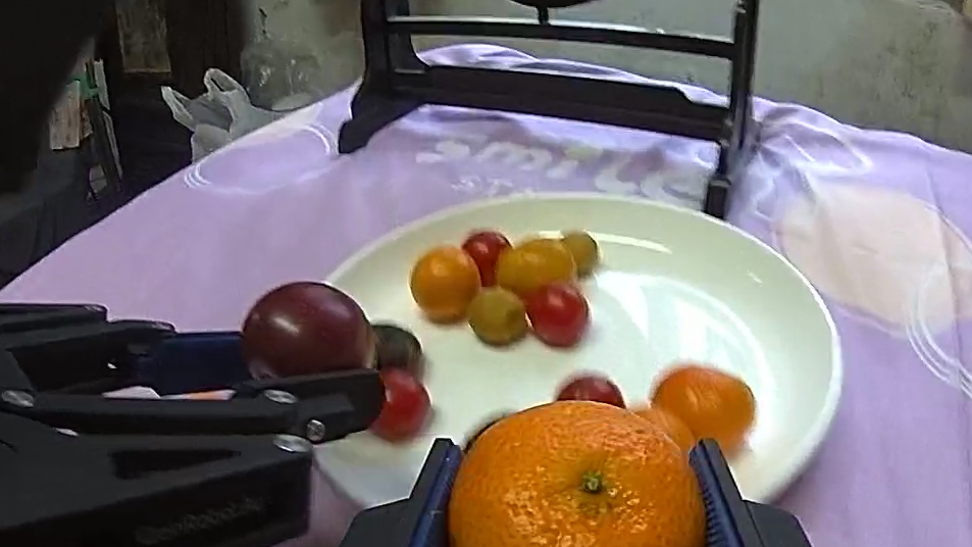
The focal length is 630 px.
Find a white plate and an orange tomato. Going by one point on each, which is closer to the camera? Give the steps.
White plate: at (678, 289), depth ~ 34.7 cm
Orange tomato: at (707, 400), depth ~ 23.5 cm
Depths: 23.5 < 34.7
Closer to the camera: orange tomato
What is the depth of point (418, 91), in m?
0.573
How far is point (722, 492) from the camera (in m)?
0.101
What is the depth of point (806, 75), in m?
1.007
